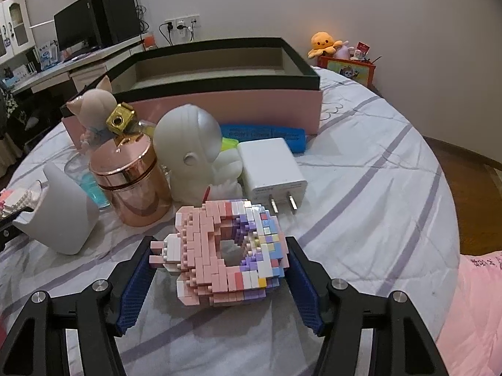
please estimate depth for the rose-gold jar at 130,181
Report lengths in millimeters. 127
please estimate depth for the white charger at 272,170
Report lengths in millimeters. 145
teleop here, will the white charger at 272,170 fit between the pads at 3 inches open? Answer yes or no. Yes.
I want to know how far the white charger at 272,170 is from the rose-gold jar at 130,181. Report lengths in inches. 3.5
